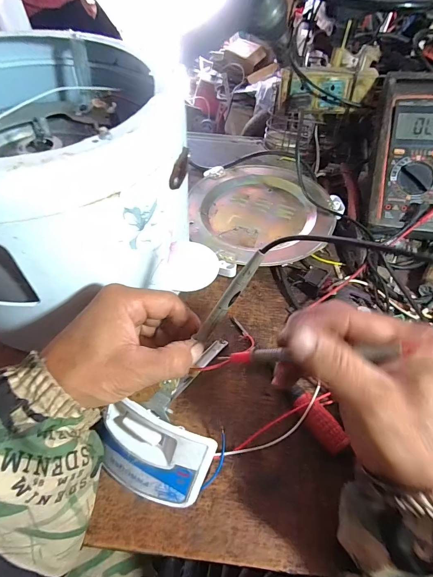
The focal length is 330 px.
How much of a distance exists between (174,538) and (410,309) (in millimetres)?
332

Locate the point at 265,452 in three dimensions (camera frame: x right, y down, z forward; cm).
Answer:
(4.3, 14.5, 28.9)

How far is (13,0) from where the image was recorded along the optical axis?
1.893 metres

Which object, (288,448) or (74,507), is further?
(288,448)

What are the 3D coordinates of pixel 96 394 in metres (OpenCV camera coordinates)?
(-0.079, 0.070, 0.216)

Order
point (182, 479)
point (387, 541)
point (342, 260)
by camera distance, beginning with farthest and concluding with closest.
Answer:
1. point (342, 260)
2. point (182, 479)
3. point (387, 541)

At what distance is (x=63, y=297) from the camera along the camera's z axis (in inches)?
10.54

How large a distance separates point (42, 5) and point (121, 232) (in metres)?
2.675

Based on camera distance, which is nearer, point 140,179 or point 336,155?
point 140,179

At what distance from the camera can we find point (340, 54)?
47.3 centimetres

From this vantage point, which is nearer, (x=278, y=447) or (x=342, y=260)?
(x=278, y=447)

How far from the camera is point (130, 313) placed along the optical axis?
239mm

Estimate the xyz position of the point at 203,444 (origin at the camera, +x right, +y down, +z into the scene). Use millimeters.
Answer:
(-9, 111, 232)

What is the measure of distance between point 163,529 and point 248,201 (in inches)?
15.98

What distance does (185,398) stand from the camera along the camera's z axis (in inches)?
12.42

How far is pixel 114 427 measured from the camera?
0.847ft

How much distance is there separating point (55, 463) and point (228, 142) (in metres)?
0.592

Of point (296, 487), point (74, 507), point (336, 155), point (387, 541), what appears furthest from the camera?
point (336, 155)

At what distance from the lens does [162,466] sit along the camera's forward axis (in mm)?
245

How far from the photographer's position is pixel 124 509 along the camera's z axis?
0.264 meters

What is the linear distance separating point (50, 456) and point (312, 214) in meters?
0.405

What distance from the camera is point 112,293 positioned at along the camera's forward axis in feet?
0.778

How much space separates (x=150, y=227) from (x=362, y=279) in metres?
0.282
